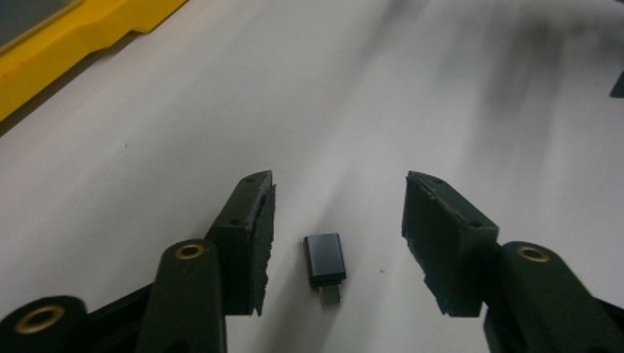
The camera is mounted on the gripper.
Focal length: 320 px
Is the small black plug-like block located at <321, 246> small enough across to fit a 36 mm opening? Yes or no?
yes

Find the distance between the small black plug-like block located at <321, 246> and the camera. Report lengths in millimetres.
129 mm

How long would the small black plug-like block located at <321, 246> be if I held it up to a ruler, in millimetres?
27 mm

